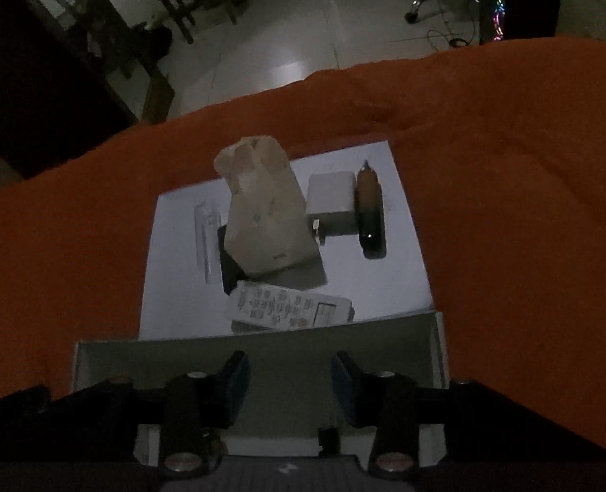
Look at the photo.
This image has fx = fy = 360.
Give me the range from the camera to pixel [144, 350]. 30.4 centimeters.
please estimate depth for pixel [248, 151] 38.6 centimeters.
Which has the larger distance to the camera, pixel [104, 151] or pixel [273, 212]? Pixel [104, 151].
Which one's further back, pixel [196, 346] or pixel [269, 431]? Pixel [269, 431].
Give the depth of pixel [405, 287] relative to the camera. 36.6 centimeters.
